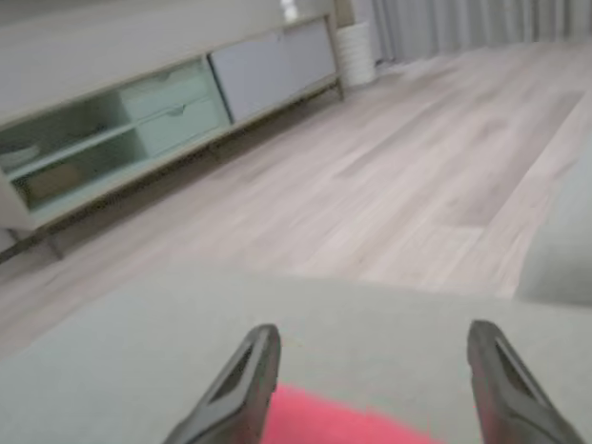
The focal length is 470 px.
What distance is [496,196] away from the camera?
129.2 cm

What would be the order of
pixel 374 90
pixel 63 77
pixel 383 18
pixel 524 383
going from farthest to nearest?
1. pixel 383 18
2. pixel 374 90
3. pixel 63 77
4. pixel 524 383

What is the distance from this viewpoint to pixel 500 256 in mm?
1017

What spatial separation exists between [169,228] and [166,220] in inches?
4.20

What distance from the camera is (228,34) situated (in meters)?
2.850

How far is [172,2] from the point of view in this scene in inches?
102.42

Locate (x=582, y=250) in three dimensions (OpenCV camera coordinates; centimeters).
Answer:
(26.6, 2.3, 40.6)

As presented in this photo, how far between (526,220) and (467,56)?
8.439 ft

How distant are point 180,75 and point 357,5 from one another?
193.6cm

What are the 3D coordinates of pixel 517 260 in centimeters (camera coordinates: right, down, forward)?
(48.5, 8.0, 98.1)

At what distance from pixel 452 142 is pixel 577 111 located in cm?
47.8

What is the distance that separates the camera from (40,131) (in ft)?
6.940

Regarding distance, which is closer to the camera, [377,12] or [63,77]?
[63,77]

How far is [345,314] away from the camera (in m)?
0.367

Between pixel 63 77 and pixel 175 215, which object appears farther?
pixel 63 77

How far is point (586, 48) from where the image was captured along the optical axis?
102.60 inches

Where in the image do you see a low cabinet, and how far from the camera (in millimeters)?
(137,130), 2098 millimeters

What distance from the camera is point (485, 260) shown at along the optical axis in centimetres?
101.9
